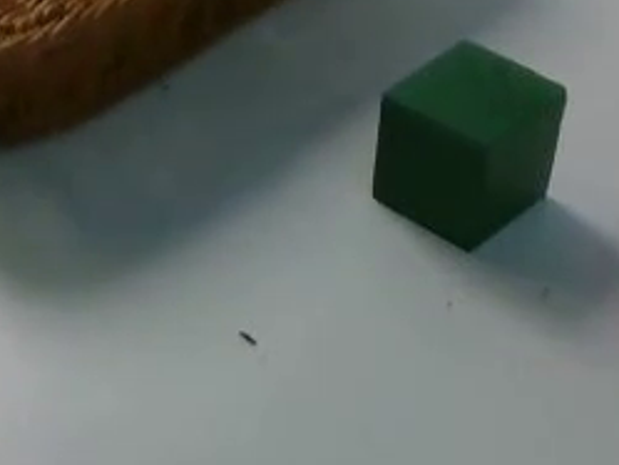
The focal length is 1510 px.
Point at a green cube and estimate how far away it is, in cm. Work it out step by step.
Pixel: (471, 125)
Opposite edges: (426, 224), (508, 59)
Size in the image = sqrt((508 - 426)^2 + (224 - 59)^2) = 184 px
True size: about 6.7 cm
Depth = focal length * true size / size in the image = 1510 * 6.7 / 184 = 55.0 cm
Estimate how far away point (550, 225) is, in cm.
59.2
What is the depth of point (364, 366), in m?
0.54
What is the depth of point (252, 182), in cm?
61.3
